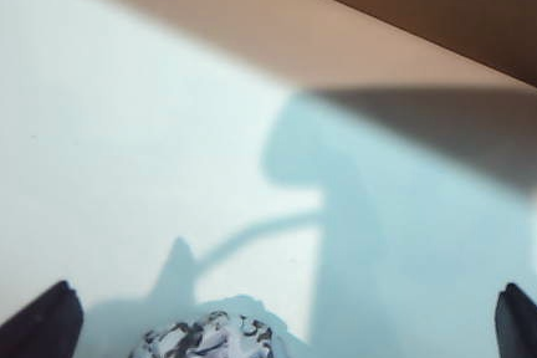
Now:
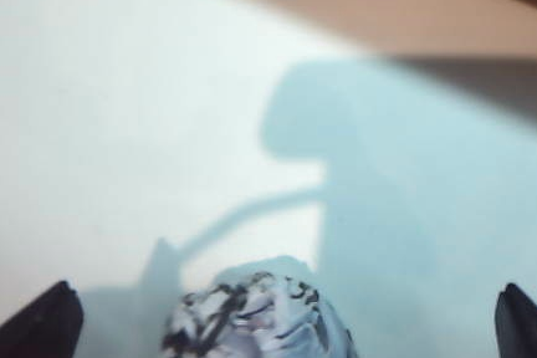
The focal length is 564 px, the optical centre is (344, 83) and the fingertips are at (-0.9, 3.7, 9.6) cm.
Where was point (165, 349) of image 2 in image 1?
out of view
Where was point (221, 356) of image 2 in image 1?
out of view
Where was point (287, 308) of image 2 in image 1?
[239, 345]
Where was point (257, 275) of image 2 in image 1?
[213, 314]
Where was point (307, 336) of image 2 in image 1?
out of view
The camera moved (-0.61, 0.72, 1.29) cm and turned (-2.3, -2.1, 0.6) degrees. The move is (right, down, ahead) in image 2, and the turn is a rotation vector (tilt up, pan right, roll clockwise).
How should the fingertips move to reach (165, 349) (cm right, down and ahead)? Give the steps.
In image 1: out of view, so can't triangulate
Depth by eye ≈ 11.2 cm
Right of the camera = (x − centre x) × depth ÷ focal length = (165 − 344) × 11.2 ÷ 564 = -3.6 cm
Down from the camera = (y − centre y) × depth ÷ focal length = (349 − 83) × 11.2 ÷ 564 = 5.3 cm
Offset = (right, down, depth) − fingertips = (-3.6, 5.3, 11.2) − (-0.9, 3.7, 9.6) = (-2.7, 1.6, 1.6) cm
Between the fingers? no
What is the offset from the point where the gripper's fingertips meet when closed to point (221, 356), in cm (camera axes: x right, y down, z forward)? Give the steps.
In image 1: out of view, so can't triangulate
Depth by eye ≈ 10.8 cm
Right of the camera = (x − centre x) × depth ÷ focal length = (221 − 344) × 10.8 ÷ 564 = -2.4 cm
Down from the camera = (y − centre y) × depth ÷ focal length = (356 − 83) × 10.8 ÷ 564 = 5.2 cm
Offset = (right, down, depth) − fingertips = (-2.4, 5.2, 10.8) − (-0.9, 3.7, 9.6) = (-1.5, 1.5, 1.2) cm
Between the fingers? no
